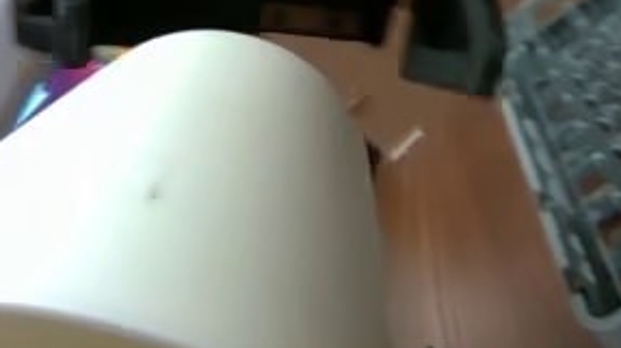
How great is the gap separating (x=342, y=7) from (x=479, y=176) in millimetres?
641

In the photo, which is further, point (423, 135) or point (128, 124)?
point (423, 135)

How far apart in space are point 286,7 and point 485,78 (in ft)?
0.283

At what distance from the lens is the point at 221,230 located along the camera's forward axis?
6.8 cm

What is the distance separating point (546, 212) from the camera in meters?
0.554

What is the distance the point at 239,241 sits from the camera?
0.068 meters

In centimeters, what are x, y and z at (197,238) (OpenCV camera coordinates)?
(-1.0, 0.6, 6.5)

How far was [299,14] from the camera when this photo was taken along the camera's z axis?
233 mm

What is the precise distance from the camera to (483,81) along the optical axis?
0.169m

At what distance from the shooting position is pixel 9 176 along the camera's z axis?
0.073 m

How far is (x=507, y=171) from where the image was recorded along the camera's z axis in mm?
806

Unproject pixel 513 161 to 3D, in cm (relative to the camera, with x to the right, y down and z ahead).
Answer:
(24.1, -1.5, 80.8)

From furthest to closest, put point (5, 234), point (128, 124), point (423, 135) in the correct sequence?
point (423, 135)
point (128, 124)
point (5, 234)

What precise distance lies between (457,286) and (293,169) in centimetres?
68.4

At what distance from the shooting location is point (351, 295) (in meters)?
0.075

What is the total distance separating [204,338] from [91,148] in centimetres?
3.1

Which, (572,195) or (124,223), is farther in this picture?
(572,195)

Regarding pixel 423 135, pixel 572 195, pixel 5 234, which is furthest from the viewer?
pixel 423 135

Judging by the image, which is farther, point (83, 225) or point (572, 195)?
point (572, 195)

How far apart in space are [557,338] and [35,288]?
0.610 metres

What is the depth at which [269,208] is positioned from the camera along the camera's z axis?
0.248 ft

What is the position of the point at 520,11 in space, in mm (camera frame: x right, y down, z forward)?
(255, -196, 817)
